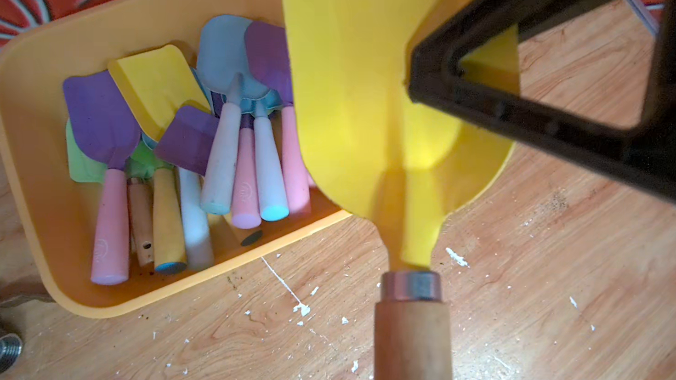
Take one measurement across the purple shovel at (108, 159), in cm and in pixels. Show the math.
True span: about 19.4 cm
Edges: (96, 73), (126, 279)
Apparent span = sqrt((126 - 96)^2 + (279 - 73)^2) = 208 px
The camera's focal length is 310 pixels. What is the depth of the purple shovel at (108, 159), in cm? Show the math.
Depth = focal length * true span / apparent span = 310 * 19.4 / 208 = 28.9 cm
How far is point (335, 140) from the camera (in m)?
0.11
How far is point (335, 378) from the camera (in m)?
0.32
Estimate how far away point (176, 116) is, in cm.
30.3
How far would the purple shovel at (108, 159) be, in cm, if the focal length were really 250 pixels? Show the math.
Depth = focal length * true span / apparent span = 250 * 19.4 / 208 = 23.3 cm
